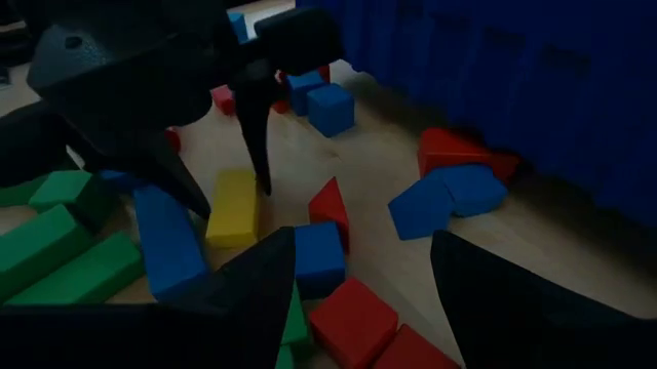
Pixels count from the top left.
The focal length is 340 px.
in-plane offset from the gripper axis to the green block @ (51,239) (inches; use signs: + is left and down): (+6.5, +1.4)
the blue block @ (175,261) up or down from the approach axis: down
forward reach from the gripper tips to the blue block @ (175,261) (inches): 2.6
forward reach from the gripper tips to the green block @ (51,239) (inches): 2.6
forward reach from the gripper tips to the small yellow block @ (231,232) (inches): 3.3
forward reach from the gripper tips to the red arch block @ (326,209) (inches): 3.1
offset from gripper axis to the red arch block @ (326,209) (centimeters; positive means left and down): (+1.3, +2.4)
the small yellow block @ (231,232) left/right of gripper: left
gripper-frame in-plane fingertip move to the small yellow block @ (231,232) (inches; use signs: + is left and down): (+2.8, +1.6)
